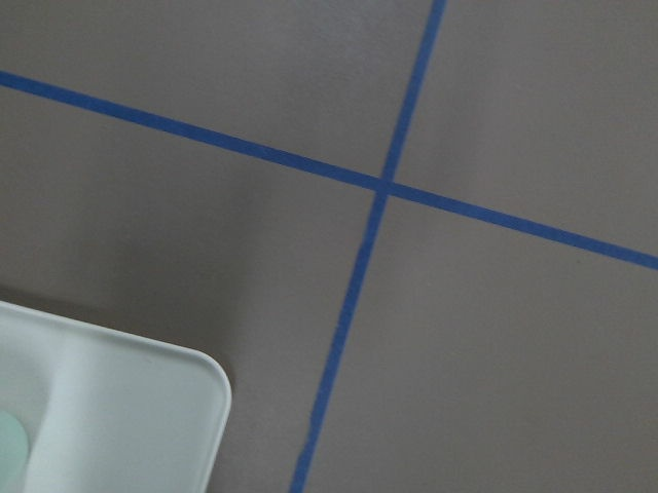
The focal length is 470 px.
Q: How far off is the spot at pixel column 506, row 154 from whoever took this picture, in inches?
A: Estimated at 14.3 in.
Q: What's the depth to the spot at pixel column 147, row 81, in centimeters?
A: About 34.0 cm from the camera.
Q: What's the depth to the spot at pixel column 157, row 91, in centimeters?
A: Roughly 34.0 cm from the viewpoint.
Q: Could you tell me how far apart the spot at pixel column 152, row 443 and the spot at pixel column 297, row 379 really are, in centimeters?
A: Estimated: 11.0 cm.
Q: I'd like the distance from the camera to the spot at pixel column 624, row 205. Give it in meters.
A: Depth: 0.373 m.
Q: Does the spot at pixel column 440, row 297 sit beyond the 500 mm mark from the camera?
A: no
